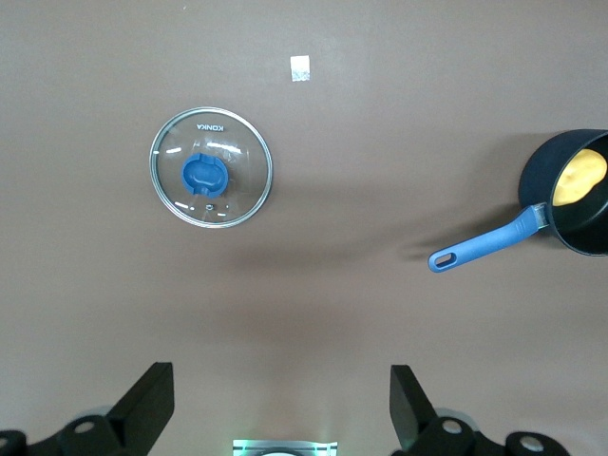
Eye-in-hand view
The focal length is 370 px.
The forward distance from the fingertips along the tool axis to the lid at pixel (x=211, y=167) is 0.337 meters.
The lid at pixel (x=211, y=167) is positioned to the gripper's left.
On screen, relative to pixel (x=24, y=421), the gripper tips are higher.
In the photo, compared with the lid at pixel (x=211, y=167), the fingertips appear lower.
